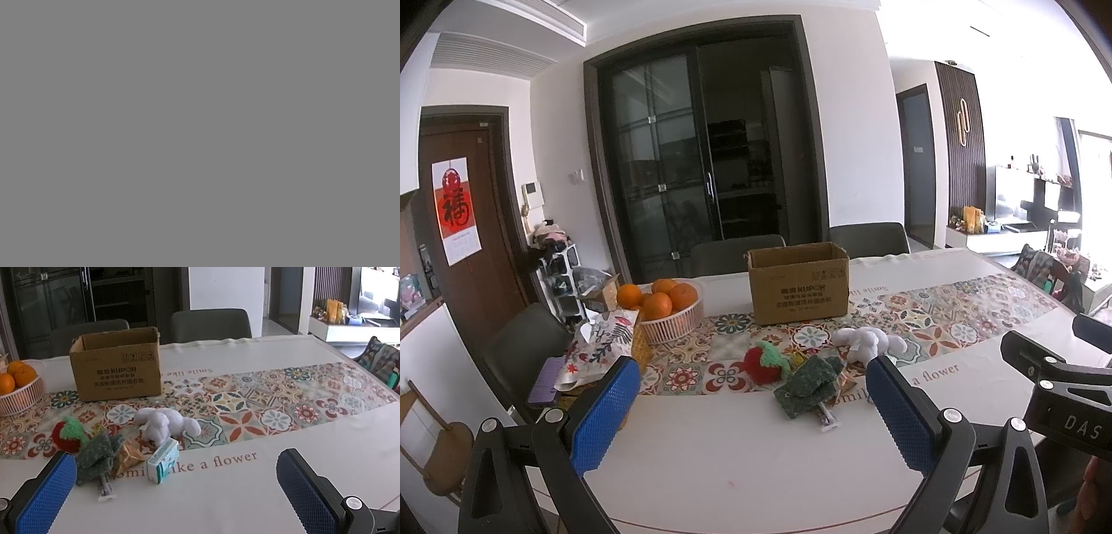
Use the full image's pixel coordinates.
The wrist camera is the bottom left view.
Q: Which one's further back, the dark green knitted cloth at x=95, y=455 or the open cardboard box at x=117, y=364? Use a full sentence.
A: Of the pair the dark green knitted cloth at x=95, y=455 and the open cardboard box at x=117, y=364, the one farther out is the open cardboard box.
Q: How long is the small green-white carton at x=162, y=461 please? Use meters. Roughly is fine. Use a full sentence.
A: End to end, the small green-white carton at x=162, y=461 spans about 0.09 meters.
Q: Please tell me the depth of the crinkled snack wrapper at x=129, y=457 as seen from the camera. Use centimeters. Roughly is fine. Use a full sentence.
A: The range from the camera to the crinkled snack wrapper at x=129, y=457 is 43 centimeters.
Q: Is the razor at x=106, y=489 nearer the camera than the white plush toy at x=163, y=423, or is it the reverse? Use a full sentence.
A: Of the two, the razor at x=106, y=489 and the white plush toy at x=163, y=423, the one nearest the camera is the razor.
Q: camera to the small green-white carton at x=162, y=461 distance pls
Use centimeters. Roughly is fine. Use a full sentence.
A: The estimated depth of the small green-white carton at x=162, y=461 from the camera is 40 centimeters.
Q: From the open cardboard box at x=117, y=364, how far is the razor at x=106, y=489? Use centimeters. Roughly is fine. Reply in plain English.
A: Straight-line distance, the open cardboard box at x=117, y=364 to the razor at x=106, y=489: 32 centimeters.
